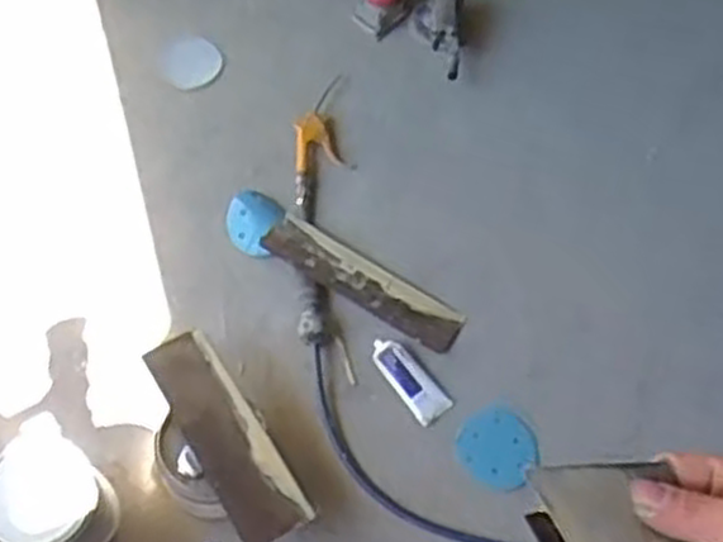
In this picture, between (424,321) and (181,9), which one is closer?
(424,321)

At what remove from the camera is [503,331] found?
155.4cm

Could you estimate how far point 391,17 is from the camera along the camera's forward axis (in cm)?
176.4

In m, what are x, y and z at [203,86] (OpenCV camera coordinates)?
(-0.270, -0.315, 1.691)

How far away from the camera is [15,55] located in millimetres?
1561

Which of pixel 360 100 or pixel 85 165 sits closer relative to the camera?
pixel 85 165

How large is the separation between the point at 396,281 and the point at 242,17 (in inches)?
21.90

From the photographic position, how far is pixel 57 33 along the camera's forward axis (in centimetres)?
160.4

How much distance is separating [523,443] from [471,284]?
26.2 centimetres

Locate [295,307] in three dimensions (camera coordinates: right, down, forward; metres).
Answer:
(-0.098, 0.054, 1.474)

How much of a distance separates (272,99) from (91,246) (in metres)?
0.415

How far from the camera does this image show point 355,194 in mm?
1607

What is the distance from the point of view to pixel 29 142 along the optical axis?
5.121 ft

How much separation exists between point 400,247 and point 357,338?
0.593 feet

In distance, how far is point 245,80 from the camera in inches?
67.51

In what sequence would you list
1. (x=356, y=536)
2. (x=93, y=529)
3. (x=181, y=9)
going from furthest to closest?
(x=181, y=9) → (x=356, y=536) → (x=93, y=529)

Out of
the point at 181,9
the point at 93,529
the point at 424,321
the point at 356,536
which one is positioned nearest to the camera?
the point at 93,529

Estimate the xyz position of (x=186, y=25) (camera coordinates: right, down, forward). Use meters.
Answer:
(-0.299, -0.420, 1.694)

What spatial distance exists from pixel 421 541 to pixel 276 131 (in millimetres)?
741

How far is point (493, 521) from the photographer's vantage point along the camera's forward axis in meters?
1.379

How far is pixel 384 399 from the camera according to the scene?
4.769ft

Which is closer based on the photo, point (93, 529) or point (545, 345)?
point (93, 529)

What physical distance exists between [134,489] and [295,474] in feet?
0.738
